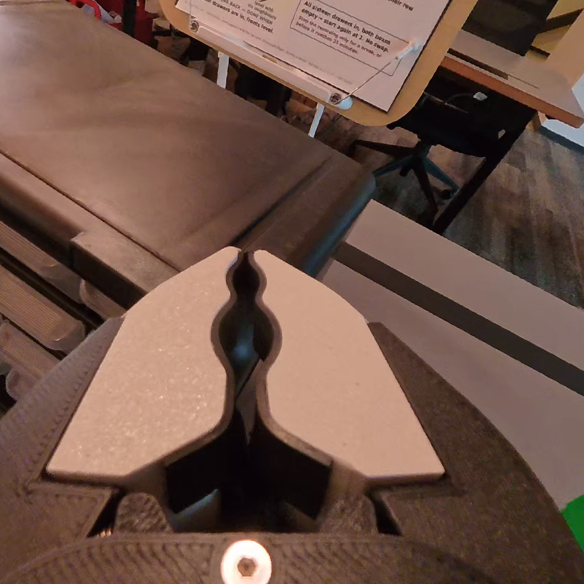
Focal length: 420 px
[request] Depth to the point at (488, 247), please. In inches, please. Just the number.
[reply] 89.4
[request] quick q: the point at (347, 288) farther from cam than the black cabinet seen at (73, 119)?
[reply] Yes.
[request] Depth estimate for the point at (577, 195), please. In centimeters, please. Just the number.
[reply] 329.7
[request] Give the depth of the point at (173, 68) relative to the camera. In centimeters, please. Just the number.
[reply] 23.2
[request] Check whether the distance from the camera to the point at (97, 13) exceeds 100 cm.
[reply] Yes.
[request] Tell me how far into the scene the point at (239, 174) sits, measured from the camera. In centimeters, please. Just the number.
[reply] 18.3
